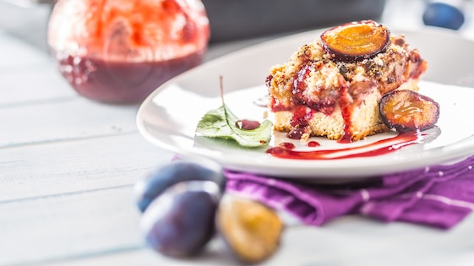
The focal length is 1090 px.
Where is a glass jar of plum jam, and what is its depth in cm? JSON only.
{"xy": [126, 25], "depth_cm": 71.9}
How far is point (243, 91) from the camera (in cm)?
70.9
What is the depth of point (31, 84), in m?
0.807
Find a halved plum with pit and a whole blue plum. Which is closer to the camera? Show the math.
Halved plum with pit: pixel (356, 40), depth ≈ 64.4 cm
Whole blue plum: pixel (175, 177), depth ≈ 55.3 cm
Comparison: 55.3 < 64.4
Closer: whole blue plum
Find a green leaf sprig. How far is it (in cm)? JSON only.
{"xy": [231, 127], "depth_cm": 63.3}
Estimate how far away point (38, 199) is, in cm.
60.5
